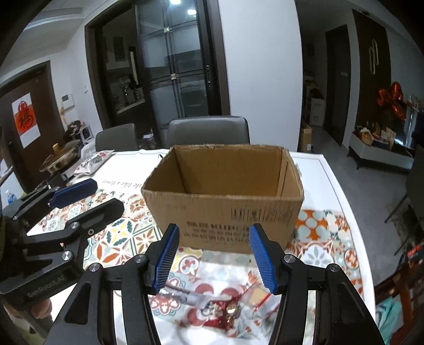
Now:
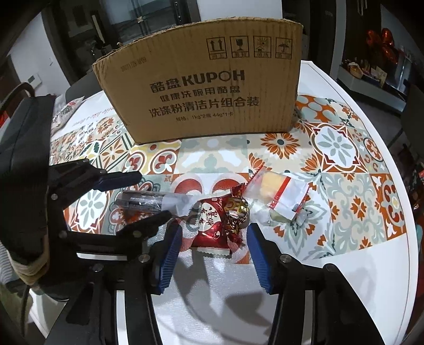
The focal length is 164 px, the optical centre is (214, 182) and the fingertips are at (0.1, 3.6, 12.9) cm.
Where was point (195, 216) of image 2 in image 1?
[207, 307]
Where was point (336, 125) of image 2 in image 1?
[324, 241]
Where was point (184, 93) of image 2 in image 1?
[210, 231]
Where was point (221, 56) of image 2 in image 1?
[240, 219]
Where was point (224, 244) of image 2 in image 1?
[223, 327]
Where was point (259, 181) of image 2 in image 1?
[251, 292]
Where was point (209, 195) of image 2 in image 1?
[217, 297]
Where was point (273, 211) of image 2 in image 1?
[255, 313]
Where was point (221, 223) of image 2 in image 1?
[222, 317]
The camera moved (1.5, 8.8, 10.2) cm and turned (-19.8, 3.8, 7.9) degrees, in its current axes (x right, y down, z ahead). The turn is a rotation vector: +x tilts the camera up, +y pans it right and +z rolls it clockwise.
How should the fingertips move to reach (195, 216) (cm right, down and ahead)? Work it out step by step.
Match in image 1: (207, 307)
Lens distortion: too large to triangulate
Depth by eye ~ 16.7 cm
Right of the camera = (x - centre x) * depth / focal length = (195 - 214) * 16.7 / 164 = -1.9 cm
Down from the camera = (y - centre y) * depth / focal length = (216 - 182) * 16.7 / 164 = 3.5 cm
Offset = (right, down, depth) - fingertips = (-1.9, 3.5, 16.7) - (0.1, 3.6, 12.9) = (-2.0, -0.1, 3.8) cm
Would the fingertips close on that exact spot? no
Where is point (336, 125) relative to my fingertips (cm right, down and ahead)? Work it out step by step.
Match in image 1: (324, 241)
Lens distortion: too large to triangulate
Depth by eye ~ 20.6 cm
Right of the camera ~ 20.6 cm
Down from the camera ~ -9.6 cm
Offset = (right, down, depth) - fingertips = (20.6, -9.6, 20.6) - (0.1, 3.6, 12.9) = (20.5, -13.2, 7.7) cm
Would the fingertips close on that exact spot? no
